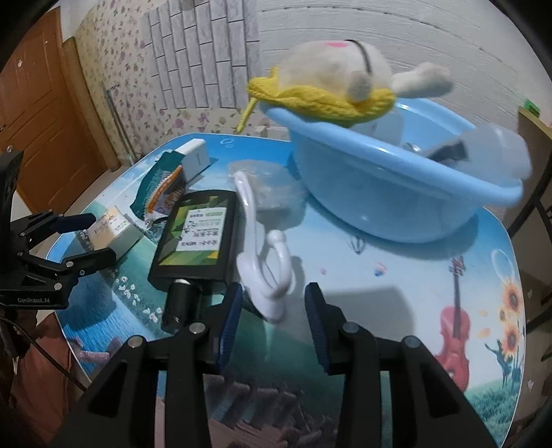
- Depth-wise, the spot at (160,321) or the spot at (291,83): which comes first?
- The spot at (291,83), I think.
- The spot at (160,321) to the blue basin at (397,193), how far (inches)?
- About 6.8 in apart.
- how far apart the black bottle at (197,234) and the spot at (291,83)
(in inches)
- Roughly 4.6 in.
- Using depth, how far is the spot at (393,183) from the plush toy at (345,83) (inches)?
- approx 2.3 in
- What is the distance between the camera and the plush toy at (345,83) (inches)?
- Approximately 3.0 in.
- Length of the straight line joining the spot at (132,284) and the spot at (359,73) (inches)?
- They're about 8.2 in apart.
